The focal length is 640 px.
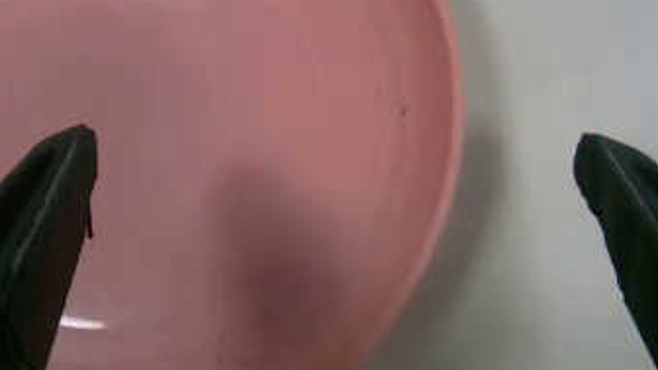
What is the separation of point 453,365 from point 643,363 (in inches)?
1.89

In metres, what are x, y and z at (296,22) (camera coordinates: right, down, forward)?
(-0.011, -0.050, 0.197)

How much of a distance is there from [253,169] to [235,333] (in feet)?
0.153

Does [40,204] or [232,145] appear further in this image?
[232,145]

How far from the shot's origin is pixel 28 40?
19.6 centimetres

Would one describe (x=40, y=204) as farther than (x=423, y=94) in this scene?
No

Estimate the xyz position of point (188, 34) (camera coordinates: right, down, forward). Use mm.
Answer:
(-44, -47, 197)

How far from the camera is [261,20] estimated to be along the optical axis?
7.78 inches

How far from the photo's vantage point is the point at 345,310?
0.168 meters

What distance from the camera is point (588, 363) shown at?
0.171m

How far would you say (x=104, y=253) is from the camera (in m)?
0.180

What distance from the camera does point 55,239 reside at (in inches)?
3.96

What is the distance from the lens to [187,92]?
193mm

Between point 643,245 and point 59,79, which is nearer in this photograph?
point 643,245

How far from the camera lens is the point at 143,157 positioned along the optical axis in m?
0.188

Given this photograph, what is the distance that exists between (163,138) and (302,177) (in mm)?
43

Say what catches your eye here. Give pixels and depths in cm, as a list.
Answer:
- pink plate [177, 47]: 19.6 cm
